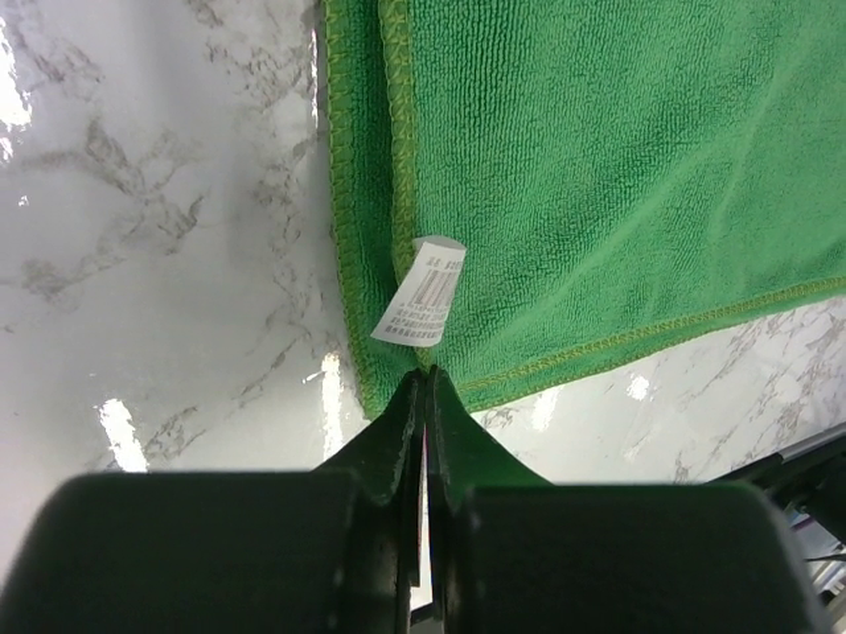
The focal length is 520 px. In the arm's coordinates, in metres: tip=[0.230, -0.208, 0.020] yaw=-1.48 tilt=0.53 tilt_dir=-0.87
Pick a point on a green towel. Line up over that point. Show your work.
Green towel: at (632, 159)
Where the gripper would land: (409, 363)
Error right in the image ≈ 0.066 m
Error up in the image ≈ 0.056 m
Image right, in the arm's axes = (cos(yaw), sin(yaw)) = (cos(-1.48), sin(-1.48)) = (0.091, -0.996)
Image up, in the arm's axes = (-sin(yaw), cos(yaw)) = (0.996, 0.091)
Move = error right · image right + error up · image up = 0.066 · (0.091, -0.996) + 0.056 · (0.996, 0.091) = (0.062, -0.061) m
New position = tip + move = (0.230, -0.208) + (0.062, -0.061) = (0.292, -0.269) m
Distance to move = √(0.062² + (-0.061)²) = 0.087 m
Lined up before the move (within 0.02 m)? 0.087 ≥ 0.02, so no
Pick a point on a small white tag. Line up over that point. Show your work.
Small white tag: at (415, 316)
Where the gripper would land: (409, 363)
Error right in the image ≈ -0.003 m
Error up in the image ≈ 0.025 m
Image right, in the arm's axes = (cos(yaw), sin(yaw)) = (cos(-1.48), sin(-1.48)) = (0.091, -0.996)
Image up, in the arm's axes = (-sin(yaw), cos(yaw)) = (0.996, 0.091)
Move = error right · image right + error up · image up = -0.003 · (0.091, -0.996) + 0.025 · (0.996, 0.091) = (0.025, 0.005) m
New position = tip + move = (0.230, -0.208) + (0.025, 0.005) = (0.255, -0.203) m
Distance to move = √(0.025² + 0.005²) = 0.025 m
Lined up before the move (within 0.02 m)? 0.025 ≥ 0.02, so no
